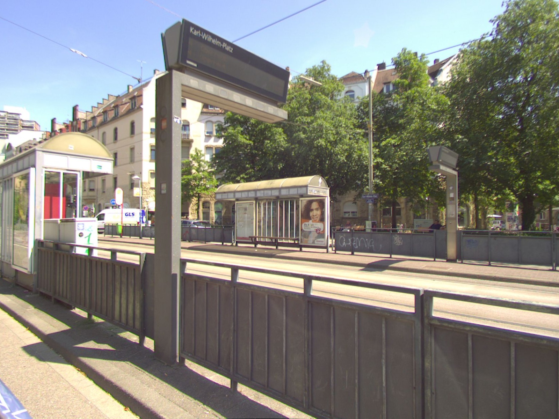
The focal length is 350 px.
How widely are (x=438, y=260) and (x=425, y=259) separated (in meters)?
0.39

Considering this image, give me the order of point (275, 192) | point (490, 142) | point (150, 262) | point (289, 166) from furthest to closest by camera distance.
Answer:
point (289, 166) > point (490, 142) > point (275, 192) > point (150, 262)

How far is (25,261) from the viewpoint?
6.25 metres

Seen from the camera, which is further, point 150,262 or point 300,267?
point 150,262

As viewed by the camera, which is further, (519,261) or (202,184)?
(202,184)

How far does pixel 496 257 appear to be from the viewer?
32.7ft

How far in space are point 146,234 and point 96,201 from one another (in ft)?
116

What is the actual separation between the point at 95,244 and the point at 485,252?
9990 millimetres

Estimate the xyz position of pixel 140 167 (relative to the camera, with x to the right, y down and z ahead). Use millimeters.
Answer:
(-17544, -5109, 43431)

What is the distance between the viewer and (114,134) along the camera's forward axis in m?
49.1

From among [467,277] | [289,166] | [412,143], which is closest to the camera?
[467,277]

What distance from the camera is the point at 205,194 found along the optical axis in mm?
40219

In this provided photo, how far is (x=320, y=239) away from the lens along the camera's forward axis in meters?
13.6

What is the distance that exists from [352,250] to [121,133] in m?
43.8

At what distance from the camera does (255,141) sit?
31.3 m

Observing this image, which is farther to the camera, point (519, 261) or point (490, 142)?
point (490, 142)

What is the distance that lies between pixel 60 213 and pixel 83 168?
0.97 metres

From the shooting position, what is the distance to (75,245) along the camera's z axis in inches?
188

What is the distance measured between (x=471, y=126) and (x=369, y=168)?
6.62m

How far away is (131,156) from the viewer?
45607 mm

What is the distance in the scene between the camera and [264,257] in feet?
42.8

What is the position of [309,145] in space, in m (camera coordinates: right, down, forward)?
(2.16, -4.61, 25.70)

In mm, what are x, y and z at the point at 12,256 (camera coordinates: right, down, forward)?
(-5638, 956, 7156)
